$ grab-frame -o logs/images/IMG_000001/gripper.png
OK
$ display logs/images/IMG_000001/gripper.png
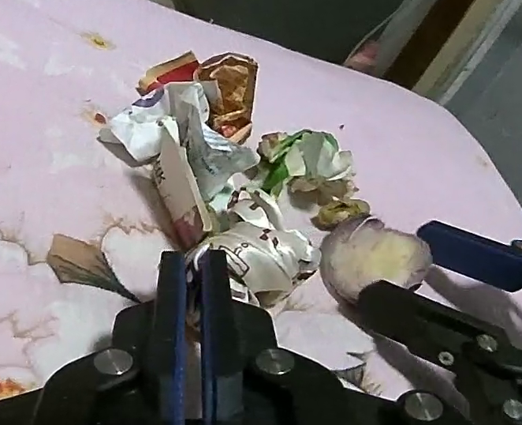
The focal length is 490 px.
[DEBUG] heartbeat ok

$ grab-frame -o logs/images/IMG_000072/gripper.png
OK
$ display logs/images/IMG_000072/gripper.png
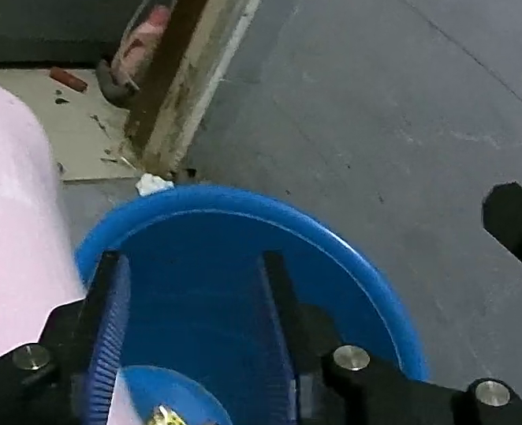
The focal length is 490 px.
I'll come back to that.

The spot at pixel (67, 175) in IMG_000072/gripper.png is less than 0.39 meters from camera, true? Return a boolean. false
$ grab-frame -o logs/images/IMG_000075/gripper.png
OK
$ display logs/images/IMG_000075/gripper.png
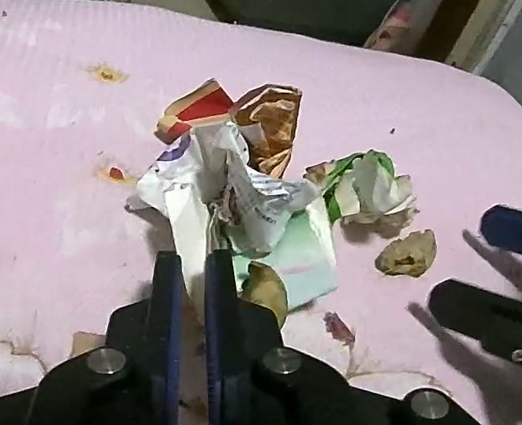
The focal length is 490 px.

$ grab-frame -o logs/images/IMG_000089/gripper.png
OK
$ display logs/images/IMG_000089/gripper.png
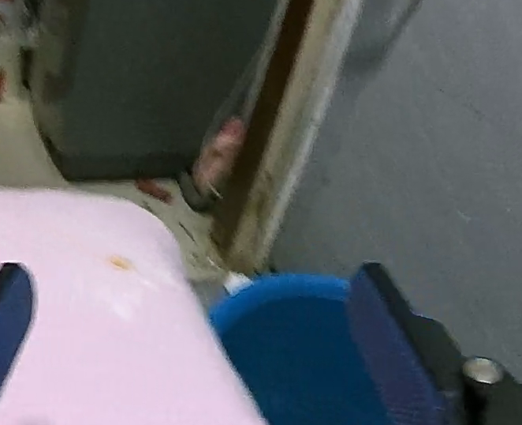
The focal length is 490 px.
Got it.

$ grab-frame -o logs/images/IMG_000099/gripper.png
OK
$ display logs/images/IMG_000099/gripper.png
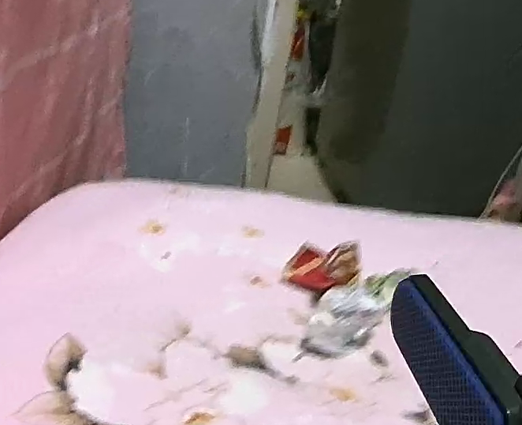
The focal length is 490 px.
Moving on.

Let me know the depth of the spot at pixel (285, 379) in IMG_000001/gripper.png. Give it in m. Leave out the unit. 0.081
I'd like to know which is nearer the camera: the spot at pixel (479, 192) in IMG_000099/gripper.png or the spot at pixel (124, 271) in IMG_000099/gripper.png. spot at pixel (124, 271) in IMG_000099/gripper.png
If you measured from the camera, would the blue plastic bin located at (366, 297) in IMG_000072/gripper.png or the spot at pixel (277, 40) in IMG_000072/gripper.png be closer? blue plastic bin located at (366, 297) in IMG_000072/gripper.png
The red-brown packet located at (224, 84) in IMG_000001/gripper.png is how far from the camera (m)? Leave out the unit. 0.174
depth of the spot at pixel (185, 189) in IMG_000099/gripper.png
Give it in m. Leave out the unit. 0.368
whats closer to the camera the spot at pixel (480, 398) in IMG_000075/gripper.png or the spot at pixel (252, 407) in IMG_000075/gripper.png spot at pixel (252, 407) in IMG_000075/gripper.png
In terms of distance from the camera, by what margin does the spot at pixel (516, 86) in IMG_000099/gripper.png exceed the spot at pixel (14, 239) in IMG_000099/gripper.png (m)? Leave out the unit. 0.884
